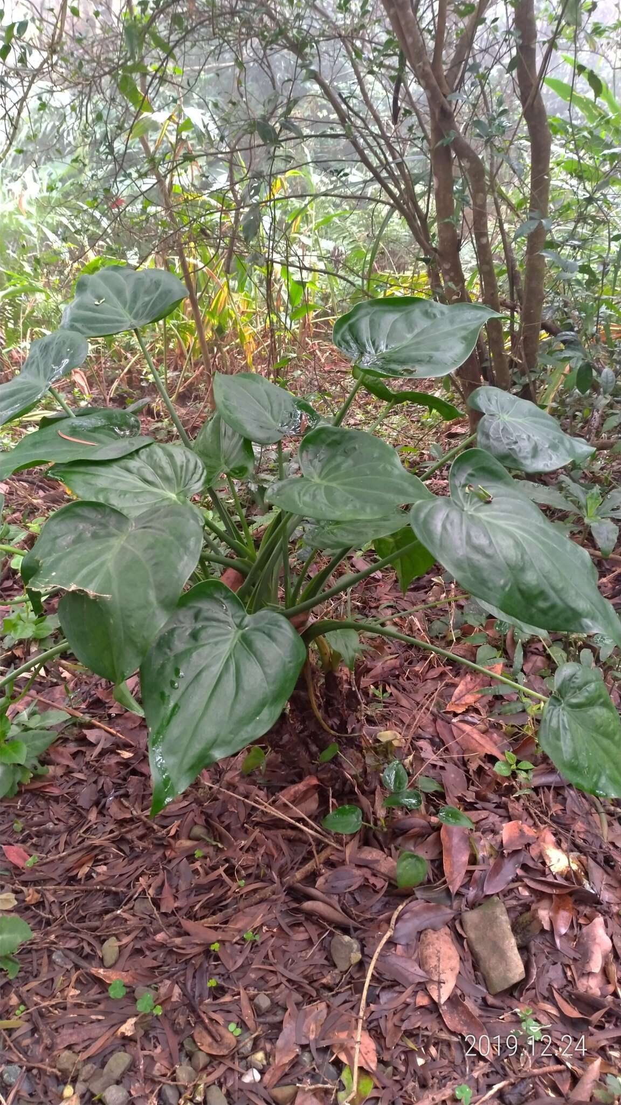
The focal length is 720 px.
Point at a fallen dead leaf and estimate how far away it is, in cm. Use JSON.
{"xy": [439, 962], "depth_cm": 97.4}
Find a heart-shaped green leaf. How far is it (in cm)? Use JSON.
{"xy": [213, 684], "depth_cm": 80.8}
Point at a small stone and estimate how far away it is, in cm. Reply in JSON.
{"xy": [493, 945], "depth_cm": 98.3}
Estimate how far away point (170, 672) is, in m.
0.809
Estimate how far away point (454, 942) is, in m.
0.999
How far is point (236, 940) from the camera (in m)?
0.996
